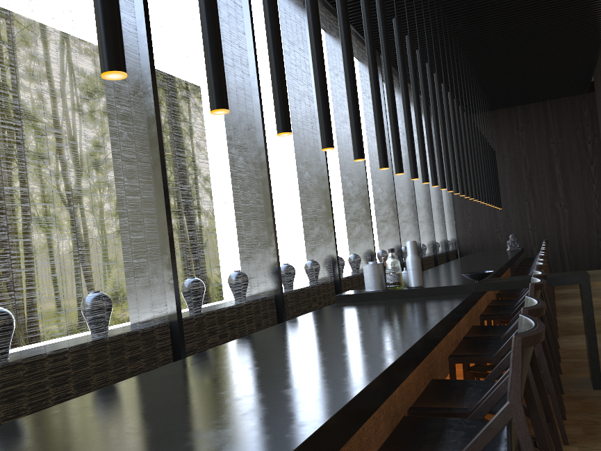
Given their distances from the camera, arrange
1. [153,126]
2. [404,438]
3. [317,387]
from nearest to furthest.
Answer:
[317,387]
[404,438]
[153,126]

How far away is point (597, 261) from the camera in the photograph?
44.7 ft

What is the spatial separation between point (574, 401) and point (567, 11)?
638cm

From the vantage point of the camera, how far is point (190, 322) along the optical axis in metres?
3.84

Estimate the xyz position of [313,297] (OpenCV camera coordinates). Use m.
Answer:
(0.12, 0.69, 5.83)

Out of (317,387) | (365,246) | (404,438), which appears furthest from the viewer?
(365,246)

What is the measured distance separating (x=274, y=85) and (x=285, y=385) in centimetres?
116

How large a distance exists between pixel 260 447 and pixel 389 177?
321 inches

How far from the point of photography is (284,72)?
8.00ft

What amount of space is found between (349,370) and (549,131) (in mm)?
13430

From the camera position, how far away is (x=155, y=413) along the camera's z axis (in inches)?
68.8

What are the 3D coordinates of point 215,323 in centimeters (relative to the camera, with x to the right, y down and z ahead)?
(-57, 66, 412)

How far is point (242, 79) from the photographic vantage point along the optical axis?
4.97 meters

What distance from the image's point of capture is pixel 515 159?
46.8 ft

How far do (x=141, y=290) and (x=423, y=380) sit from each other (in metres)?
1.91

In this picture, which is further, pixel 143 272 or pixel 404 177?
pixel 404 177

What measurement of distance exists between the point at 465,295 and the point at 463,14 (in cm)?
519

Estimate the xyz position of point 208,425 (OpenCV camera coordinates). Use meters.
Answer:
(-0.23, 0.51, 1.55)

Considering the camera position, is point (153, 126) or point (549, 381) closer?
point (549, 381)

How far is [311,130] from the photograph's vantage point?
6327 mm

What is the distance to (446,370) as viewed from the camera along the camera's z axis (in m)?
4.86

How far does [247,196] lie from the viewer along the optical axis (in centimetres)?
512

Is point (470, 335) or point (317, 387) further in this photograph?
point (470, 335)
